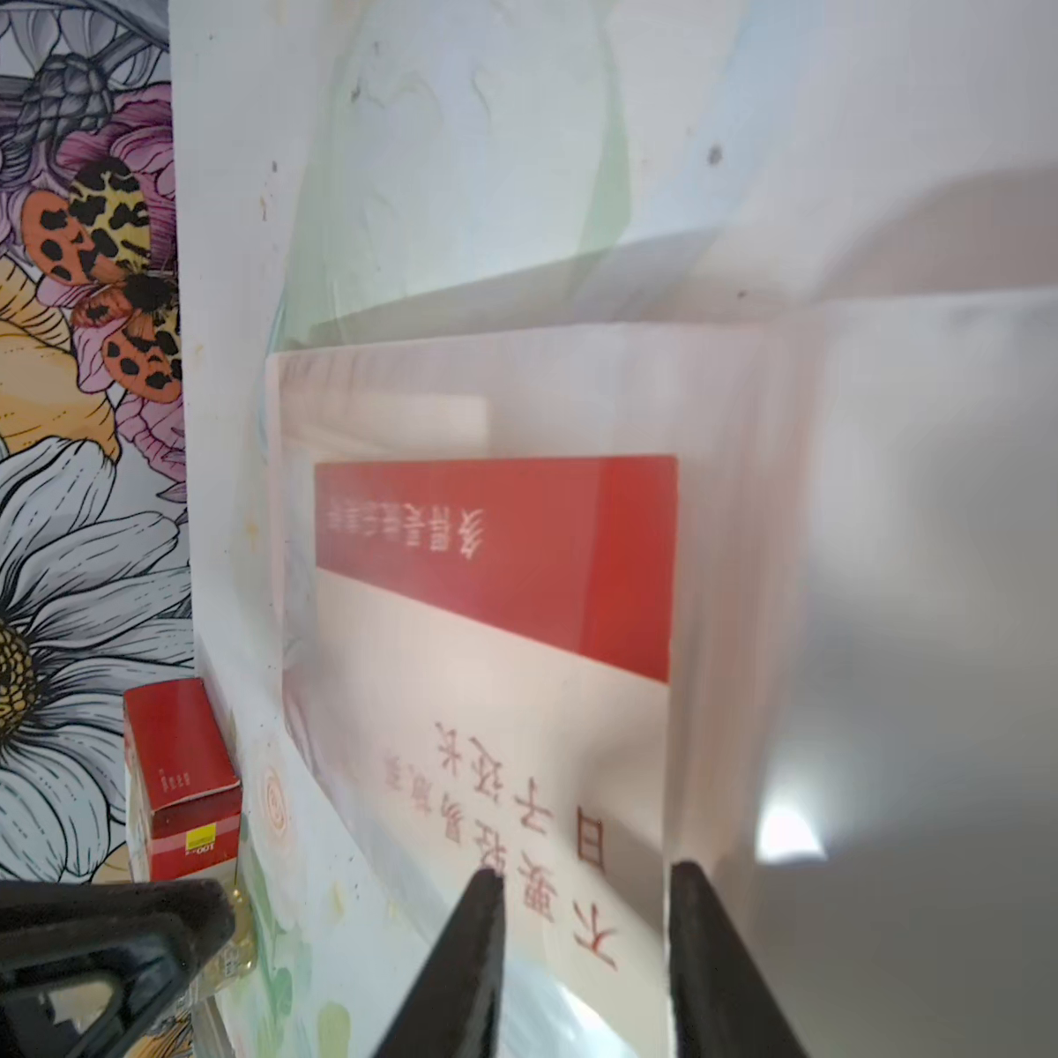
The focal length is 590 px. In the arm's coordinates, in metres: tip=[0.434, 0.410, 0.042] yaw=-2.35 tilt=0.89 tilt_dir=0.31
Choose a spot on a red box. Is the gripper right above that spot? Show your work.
Red box: pixel (180, 778)
Going straight down, the gripper lands at: (639, 858)
Error right in the picture: about -0.335 m
Error up in the picture: about -0.098 m (measured parallel to the ground, though from here the point appears above the landing spot)
Picture right, in the arm's axes = (cos(yaw), sin(yaw)) = (cos(-2.35), sin(-2.35)) = (-0.703, -0.711)
Picture up, in the arm's axes = (-sin(yaw), cos(yaw)) = (0.711, -0.703)
Move = error right * picture right + error up * picture up = -0.335 * (-0.703, -0.711) + (-0.098) * (0.711, -0.703) = (0.166, 0.307) m
Target = tip + move = (0.434, 0.410) + (0.166, 0.307) = (0.600, 0.717) m
Length of the move = sqrt(0.166^2 + 0.307^2) = 0.349 m
Lined up (within 0.02 m)? 0.349 >= 0.02, so no
